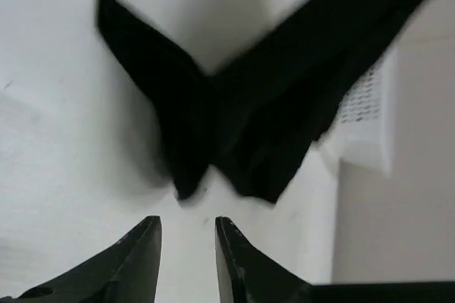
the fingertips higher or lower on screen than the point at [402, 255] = higher
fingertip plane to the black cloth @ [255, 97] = 11.5 centimeters
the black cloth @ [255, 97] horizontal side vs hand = right
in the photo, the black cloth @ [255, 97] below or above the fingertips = above
